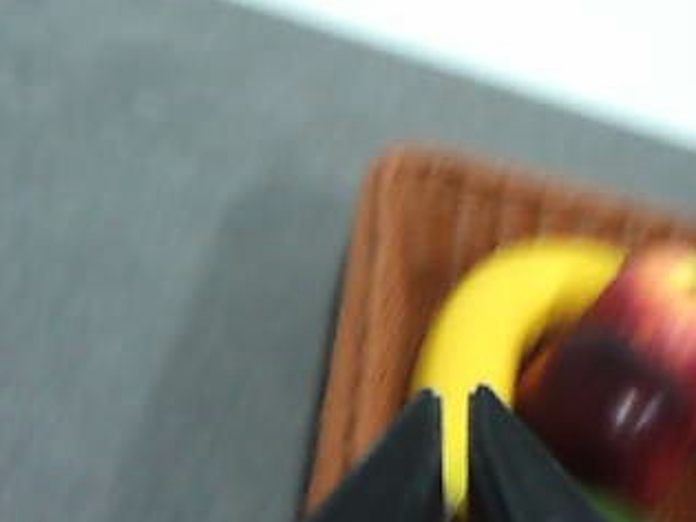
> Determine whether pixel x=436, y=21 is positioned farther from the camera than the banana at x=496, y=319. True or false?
true
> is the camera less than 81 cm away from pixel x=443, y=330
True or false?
true
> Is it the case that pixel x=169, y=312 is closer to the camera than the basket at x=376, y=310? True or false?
false
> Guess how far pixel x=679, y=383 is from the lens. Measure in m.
That's 0.352 m.
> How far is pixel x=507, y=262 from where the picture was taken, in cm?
That's 42.4 cm.
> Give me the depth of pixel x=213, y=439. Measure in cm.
The depth is 36.9 cm.
